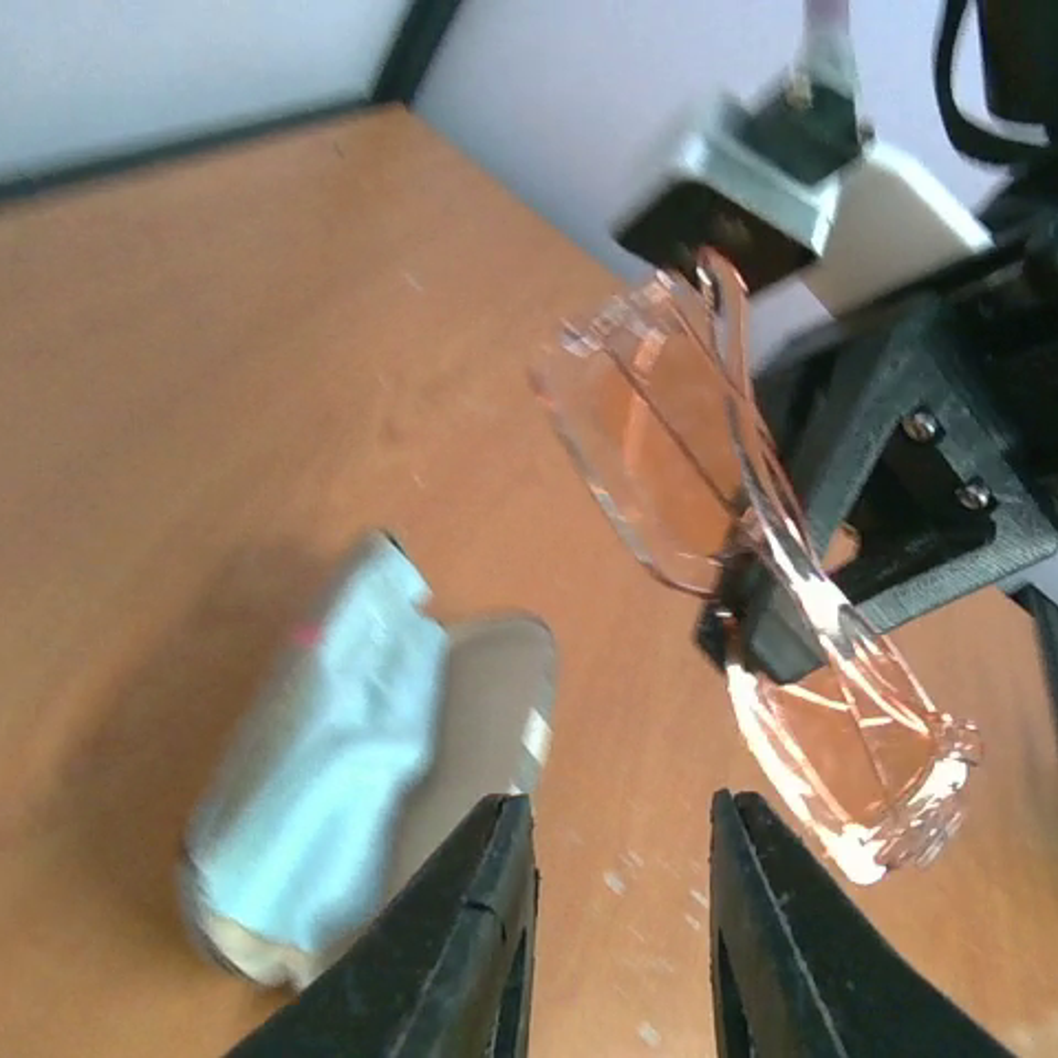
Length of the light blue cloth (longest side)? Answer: approximately 13.6 cm
